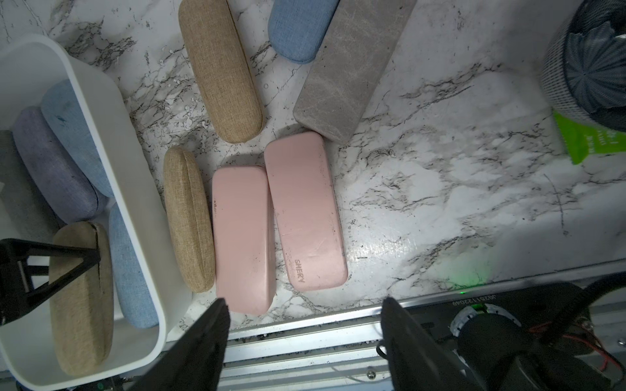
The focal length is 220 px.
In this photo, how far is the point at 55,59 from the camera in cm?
24.0

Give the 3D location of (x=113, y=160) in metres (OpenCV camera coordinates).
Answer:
(-0.207, -0.031, 0.235)

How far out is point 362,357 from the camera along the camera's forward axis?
0.274 metres

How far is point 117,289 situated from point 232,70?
285 millimetres

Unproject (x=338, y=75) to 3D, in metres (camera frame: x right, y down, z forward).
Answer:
(0.033, -0.109, 0.221)

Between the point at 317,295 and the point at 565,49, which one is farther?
the point at 317,295

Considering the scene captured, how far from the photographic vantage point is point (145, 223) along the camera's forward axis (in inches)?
9.60

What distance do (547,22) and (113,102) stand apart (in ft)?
1.583

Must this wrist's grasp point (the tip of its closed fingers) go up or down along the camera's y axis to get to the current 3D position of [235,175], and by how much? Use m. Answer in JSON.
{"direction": "up", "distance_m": 0.067}

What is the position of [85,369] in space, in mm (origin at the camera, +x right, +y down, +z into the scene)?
(-245, 187, 244)

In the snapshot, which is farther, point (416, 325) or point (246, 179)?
point (246, 179)

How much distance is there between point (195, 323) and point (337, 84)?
0.216m

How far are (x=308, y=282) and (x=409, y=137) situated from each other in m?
0.191

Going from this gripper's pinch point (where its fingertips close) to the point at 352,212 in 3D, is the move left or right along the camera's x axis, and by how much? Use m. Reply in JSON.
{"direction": "right", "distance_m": 0.055}

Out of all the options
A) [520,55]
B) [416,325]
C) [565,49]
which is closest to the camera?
[416,325]

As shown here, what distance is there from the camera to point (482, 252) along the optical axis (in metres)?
0.244

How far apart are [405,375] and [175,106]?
34.2cm

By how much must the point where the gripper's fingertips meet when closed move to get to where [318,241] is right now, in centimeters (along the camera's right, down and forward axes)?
(1.3, 0.2, 14.7)

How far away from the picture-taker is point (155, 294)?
0.229 meters

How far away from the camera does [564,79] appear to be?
169 millimetres

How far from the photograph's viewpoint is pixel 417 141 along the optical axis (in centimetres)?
24.6

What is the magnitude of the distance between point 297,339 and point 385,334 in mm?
238

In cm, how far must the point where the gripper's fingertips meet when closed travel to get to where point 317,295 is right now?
19.9

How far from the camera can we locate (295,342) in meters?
0.289

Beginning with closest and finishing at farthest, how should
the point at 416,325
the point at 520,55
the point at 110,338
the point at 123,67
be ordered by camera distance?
the point at 416,325 < the point at 520,55 < the point at 110,338 < the point at 123,67

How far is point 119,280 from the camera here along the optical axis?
0.272m

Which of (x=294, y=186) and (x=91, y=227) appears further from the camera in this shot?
(x=91, y=227)
